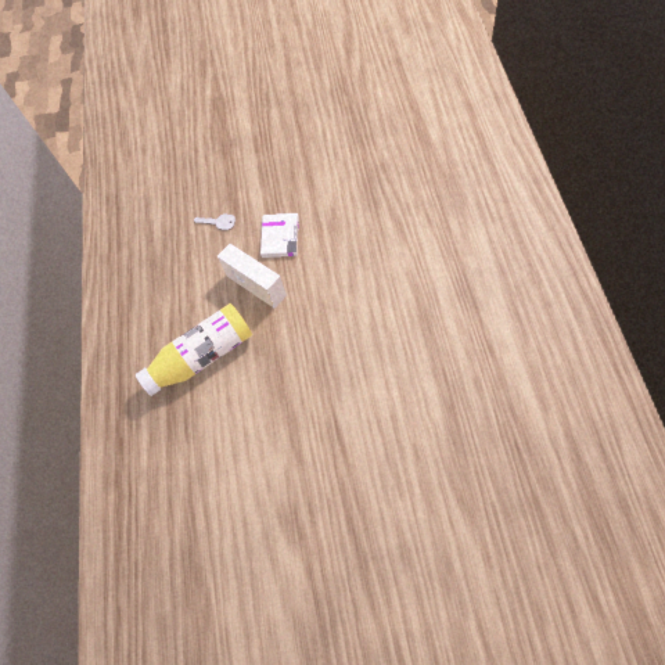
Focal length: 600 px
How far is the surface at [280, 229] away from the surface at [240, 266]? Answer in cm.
9.4
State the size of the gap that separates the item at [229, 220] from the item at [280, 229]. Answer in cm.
3.9
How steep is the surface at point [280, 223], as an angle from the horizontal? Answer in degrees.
0
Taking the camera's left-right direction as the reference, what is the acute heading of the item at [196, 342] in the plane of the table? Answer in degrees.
36
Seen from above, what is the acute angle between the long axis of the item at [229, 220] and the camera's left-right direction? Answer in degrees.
10
